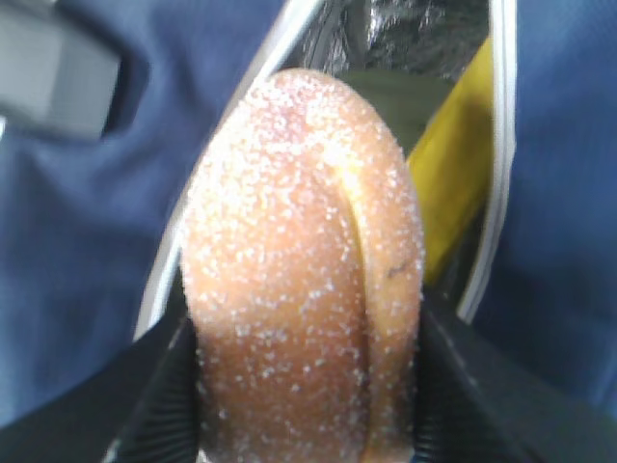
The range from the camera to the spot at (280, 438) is 9cm.
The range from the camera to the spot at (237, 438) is 9cm.
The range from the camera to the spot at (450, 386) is 8cm.
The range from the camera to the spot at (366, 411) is 9cm.
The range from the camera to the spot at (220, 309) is 9cm.
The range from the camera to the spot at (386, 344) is 9cm.
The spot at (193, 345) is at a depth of 9cm.
